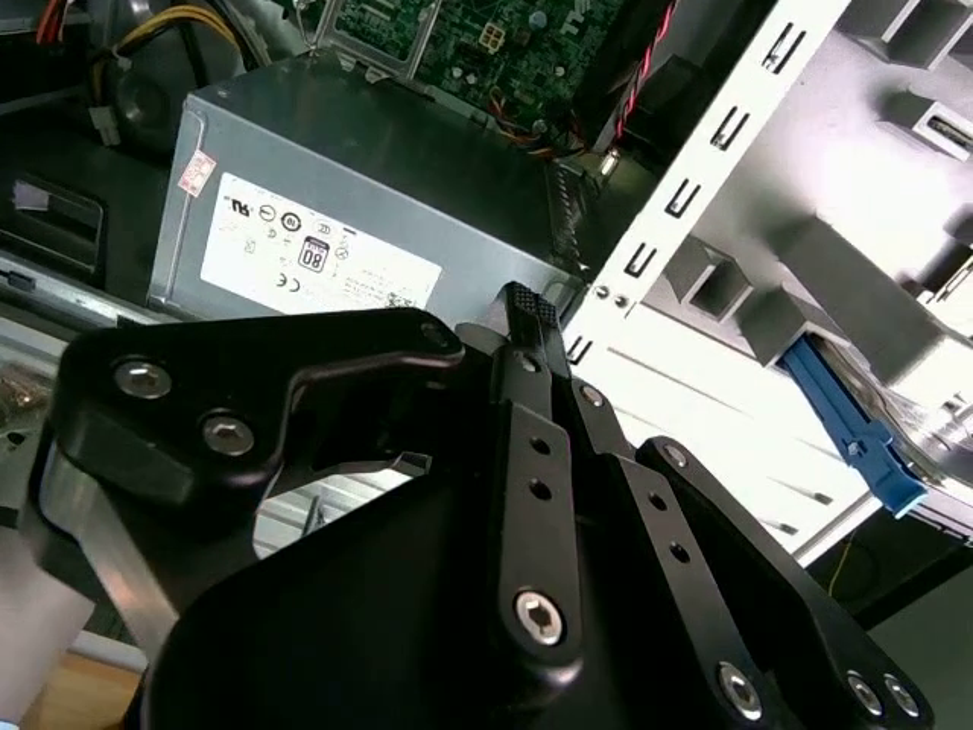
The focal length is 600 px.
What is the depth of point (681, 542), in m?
0.088
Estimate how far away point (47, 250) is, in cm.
21.3
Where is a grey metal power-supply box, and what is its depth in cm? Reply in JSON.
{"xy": [329, 190], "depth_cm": 19.6}
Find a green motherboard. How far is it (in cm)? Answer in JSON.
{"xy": [522, 53], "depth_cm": 29.5}
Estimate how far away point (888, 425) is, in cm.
27.9
